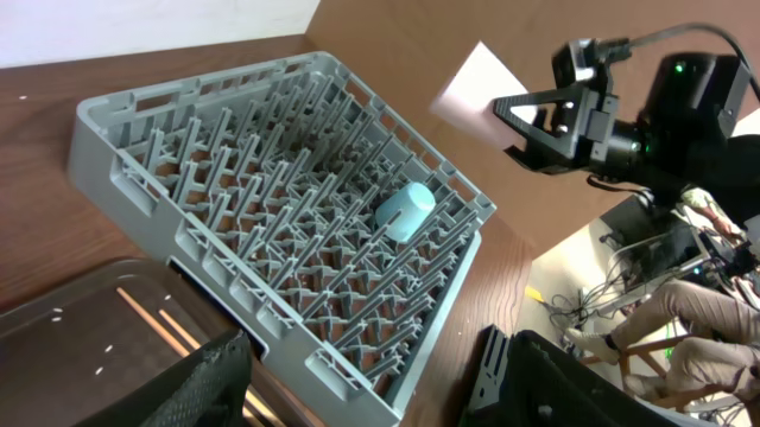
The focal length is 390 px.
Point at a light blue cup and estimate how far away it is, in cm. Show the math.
Pixel: (412, 201)
Edges: (388, 228), (428, 188)
Size in pixels = sqrt((428 - 388)^2 + (228 - 188)^2) = 57 px
Real size ≈ 9.3 cm
Distance = focal length * real size / size in pixels = 390 * 9.3 / 57 = 63.6 cm
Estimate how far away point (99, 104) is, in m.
0.402
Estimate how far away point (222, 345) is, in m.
0.081
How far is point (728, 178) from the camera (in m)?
0.311
